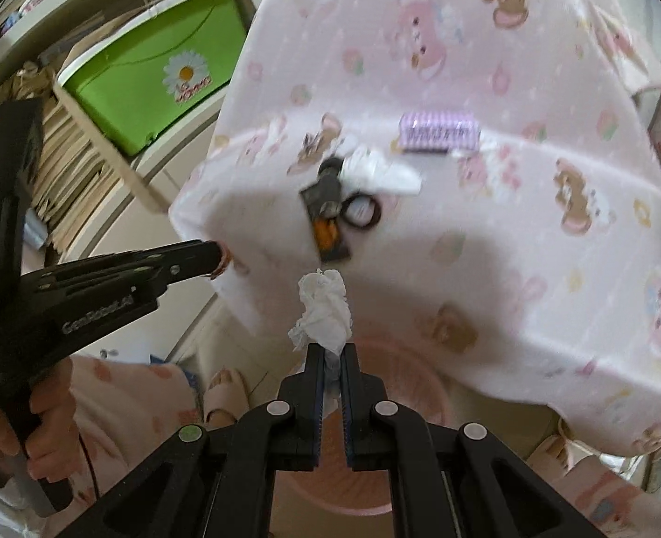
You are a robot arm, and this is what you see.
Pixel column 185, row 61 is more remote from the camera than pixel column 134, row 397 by 0.141 m.
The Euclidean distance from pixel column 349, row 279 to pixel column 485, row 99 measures 0.219 m.
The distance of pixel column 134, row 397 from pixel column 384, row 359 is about 0.361 m.
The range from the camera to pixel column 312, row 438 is 0.067 m.
